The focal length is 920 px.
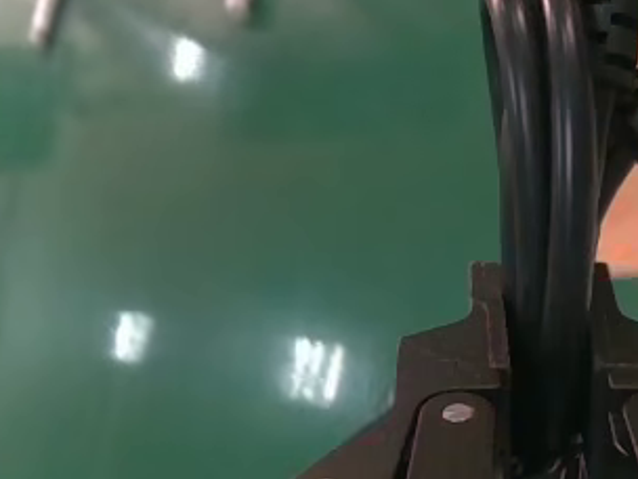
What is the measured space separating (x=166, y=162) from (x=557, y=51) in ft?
6.280

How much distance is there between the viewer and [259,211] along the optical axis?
70.21 inches

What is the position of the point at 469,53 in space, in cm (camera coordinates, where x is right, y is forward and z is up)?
(25.4, 152.5, 31.1)

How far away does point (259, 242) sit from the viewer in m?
1.762

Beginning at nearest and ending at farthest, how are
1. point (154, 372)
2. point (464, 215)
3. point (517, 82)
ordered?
point (517, 82)
point (464, 215)
point (154, 372)

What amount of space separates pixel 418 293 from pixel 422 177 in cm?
19.7

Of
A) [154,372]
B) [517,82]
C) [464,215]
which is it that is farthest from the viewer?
[154,372]

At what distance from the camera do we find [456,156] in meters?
1.494

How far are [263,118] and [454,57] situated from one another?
1.471 feet

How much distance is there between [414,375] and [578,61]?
0.180ft

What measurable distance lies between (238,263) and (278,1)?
0.539 m

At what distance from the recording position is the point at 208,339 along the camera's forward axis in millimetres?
1794

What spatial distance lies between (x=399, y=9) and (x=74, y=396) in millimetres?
1063

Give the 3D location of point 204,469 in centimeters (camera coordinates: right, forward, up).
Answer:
(-20.3, 171.8, -42.3)

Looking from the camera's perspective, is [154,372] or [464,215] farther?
[154,372]

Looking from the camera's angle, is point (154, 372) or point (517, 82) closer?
point (517, 82)

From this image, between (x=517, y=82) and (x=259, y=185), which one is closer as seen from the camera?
(x=517, y=82)

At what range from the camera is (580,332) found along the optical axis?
0.141 meters

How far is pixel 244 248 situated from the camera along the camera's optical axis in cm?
178.7

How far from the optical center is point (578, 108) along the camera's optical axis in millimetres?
139

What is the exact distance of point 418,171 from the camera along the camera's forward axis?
60.68 inches

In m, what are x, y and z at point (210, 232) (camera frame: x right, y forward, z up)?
(-0.203, 1.869, 0.013)

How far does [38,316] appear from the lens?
87.13 inches
